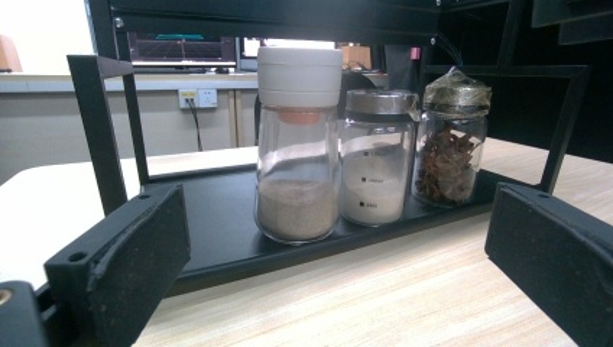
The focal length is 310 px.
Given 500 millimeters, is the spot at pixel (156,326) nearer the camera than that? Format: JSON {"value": true}
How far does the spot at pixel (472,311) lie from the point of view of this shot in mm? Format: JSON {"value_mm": 220}
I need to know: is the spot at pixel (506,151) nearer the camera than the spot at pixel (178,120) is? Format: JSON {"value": true}
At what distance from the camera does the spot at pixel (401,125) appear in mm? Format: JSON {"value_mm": 293}
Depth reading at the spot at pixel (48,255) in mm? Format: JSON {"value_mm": 275}
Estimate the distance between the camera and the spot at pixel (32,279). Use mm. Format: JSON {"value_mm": 242}
